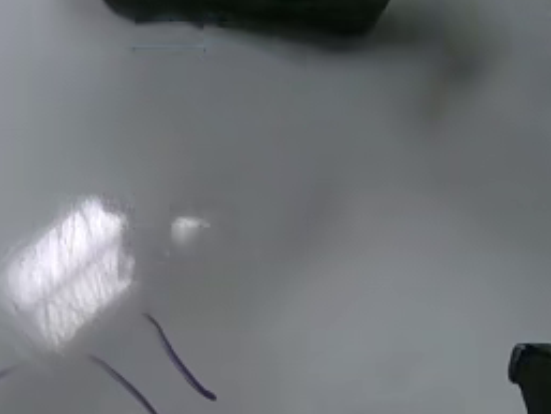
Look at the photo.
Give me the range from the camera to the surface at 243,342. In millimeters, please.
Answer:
184
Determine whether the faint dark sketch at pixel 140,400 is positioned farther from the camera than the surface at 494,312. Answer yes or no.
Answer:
No
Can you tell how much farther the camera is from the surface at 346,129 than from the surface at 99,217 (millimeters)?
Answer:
33
